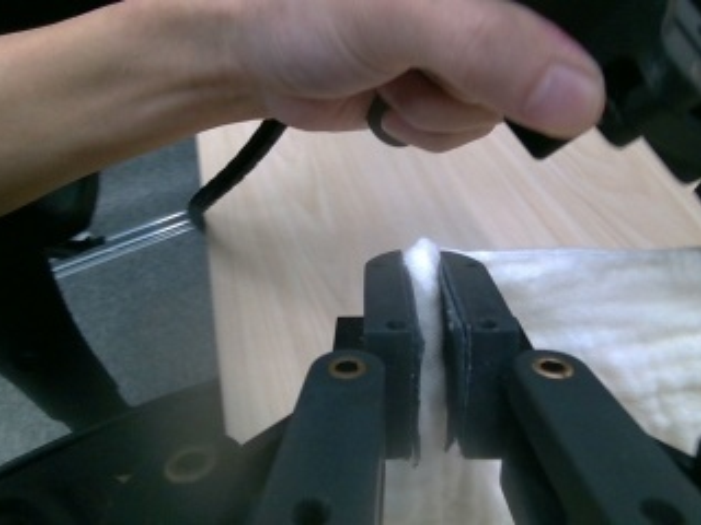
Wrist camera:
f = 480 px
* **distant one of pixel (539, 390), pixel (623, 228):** pixel (623, 228)
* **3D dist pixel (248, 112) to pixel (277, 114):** 0.015 metres
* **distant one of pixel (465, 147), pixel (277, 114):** pixel (465, 147)
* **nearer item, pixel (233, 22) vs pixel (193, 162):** pixel (233, 22)
